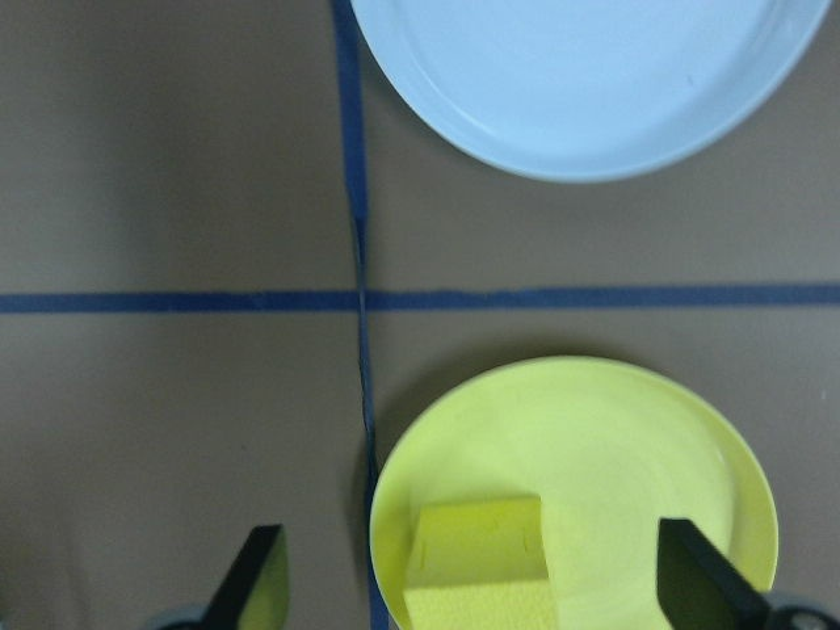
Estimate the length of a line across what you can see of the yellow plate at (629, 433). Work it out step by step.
Actual span ≈ 18.8 cm
Edges: (376, 493), (771, 493)
Span in the image = 771 − 376 = 395 px
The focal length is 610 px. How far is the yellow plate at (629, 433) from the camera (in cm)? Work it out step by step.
Depth = focal length × actual span / span in the image = 610 × 18.8 / 395 = 29.0 cm
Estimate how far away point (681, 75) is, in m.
0.25
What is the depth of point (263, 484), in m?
0.32
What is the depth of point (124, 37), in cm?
28.1
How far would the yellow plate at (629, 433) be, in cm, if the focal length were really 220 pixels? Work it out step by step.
Depth = focal length × actual span / span in the image = 220 × 18.8 / 395 = 10.5 cm
